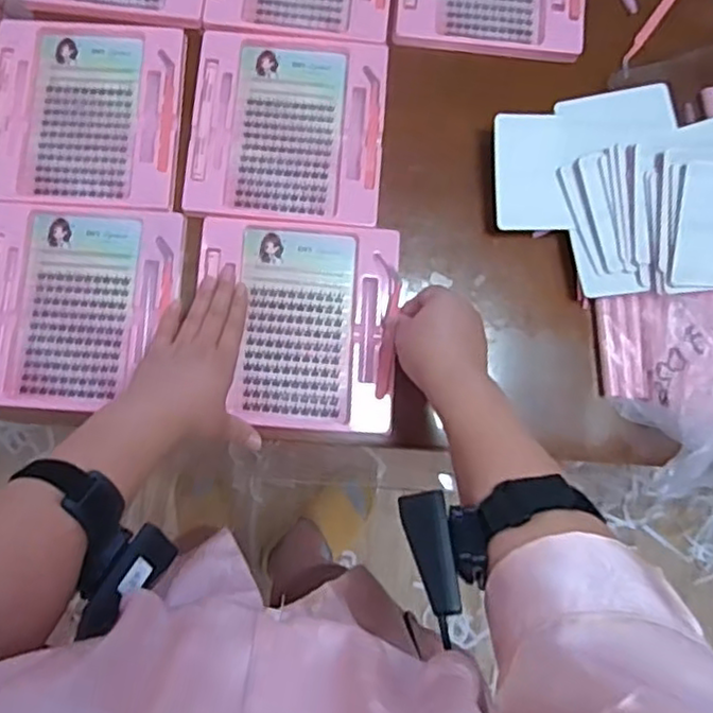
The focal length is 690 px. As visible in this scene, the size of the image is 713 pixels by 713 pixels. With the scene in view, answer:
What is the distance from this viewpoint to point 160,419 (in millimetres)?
527

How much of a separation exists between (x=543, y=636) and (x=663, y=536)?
1.24 meters

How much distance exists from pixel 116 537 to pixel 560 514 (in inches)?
11.00

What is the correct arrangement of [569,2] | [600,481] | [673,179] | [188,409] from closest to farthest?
[188,409], [673,179], [569,2], [600,481]

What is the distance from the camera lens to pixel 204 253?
645 millimetres

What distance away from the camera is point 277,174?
2.195 feet

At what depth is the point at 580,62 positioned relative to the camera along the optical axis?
699mm

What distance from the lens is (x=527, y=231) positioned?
0.68 m

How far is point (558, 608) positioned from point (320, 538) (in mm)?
1019

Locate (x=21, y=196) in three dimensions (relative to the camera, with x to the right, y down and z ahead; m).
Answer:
(-0.328, -0.156, 0.629)

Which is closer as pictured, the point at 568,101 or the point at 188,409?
the point at 188,409

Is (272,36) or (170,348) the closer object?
(170,348)

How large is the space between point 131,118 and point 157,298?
0.19 metres

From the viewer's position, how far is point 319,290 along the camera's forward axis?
0.66 m

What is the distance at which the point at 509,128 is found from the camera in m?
0.65

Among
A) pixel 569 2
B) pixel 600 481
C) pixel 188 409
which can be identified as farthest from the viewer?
pixel 600 481

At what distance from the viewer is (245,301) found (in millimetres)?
638

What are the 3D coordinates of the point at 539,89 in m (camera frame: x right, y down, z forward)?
(0.184, -0.272, 0.691)

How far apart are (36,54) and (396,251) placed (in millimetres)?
421

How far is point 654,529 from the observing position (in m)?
1.51

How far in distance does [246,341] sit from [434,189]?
24.2 cm

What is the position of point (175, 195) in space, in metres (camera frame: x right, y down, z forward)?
(-0.177, -0.157, 0.644)

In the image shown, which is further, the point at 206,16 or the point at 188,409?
the point at 206,16
